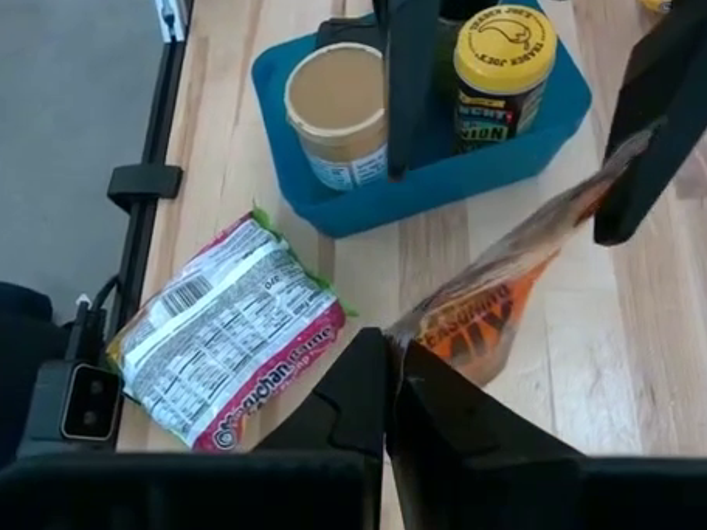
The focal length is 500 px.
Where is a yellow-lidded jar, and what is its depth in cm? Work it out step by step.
Location: (509, 41)
Opposite edges: (459, 78), (546, 78)
Apparent size = 546 − 459 = 87 px
Physical size ≈ 4.3 cm
Depth = focal length × physical size ÷ apparent size = 500 × 4.3 ÷ 87 = 24.7 cm
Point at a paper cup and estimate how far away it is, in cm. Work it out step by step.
Location: (335, 113)
Opposite edges: (331, 44), (339, 190)
Apparent size = √((339 − 331)² + (190 − 44)²) = 146 px
Physical size ≈ 7.8 cm
Depth = focal length × physical size ÷ apparent size = 500 × 7.8 ÷ 146 = 26.7 cm
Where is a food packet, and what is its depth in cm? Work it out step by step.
Location: (239, 324)
Opposite edges: (151, 416), (297, 262)
Apparent size = √((297 − 151)² + (416 − 262)²) = 212 px
Physical size ≈ 12.3 cm
Depth = focal length × physical size ÷ apparent size = 500 × 12.3 ÷ 212 = 29.0 cm
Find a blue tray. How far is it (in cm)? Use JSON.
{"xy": [447, 177], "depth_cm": 30.1}
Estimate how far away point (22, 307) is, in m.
0.747
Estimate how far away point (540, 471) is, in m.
0.041
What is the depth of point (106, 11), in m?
1.738
